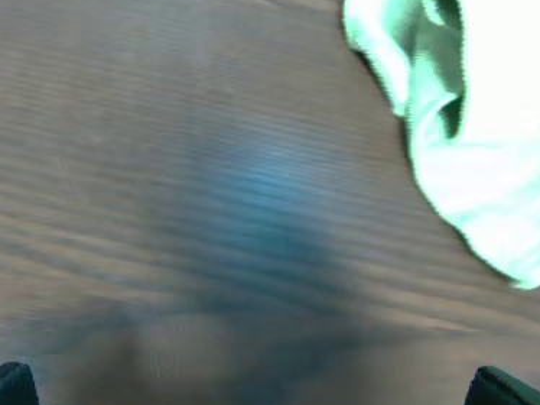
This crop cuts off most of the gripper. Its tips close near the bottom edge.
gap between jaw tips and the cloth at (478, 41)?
Around 0.204 metres to the cloth at (478, 41).
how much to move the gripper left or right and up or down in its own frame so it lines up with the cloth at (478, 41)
Move the gripper 0.110 metres right and 0.052 metres up.
